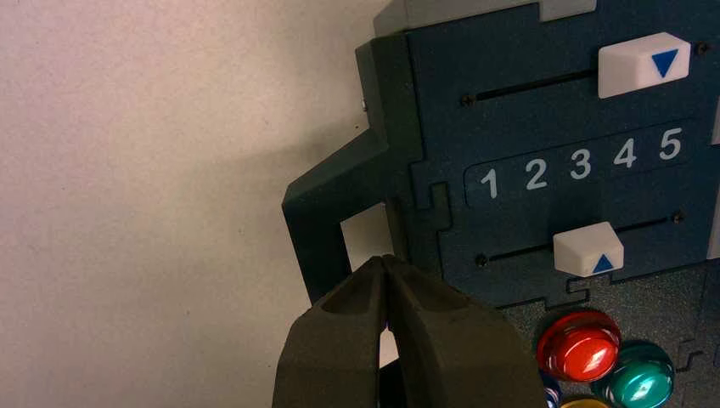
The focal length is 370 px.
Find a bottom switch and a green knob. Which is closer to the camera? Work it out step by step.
Bottom switch: pixel (588, 248), depth ≈ 11.1 cm
Green knob: pixel (636, 386), depth ≈ 14.3 cm
Compare the depths: 11.1 < 14.3
Answer: bottom switch
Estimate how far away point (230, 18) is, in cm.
16.7
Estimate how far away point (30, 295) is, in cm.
21.5
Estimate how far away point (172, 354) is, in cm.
23.9
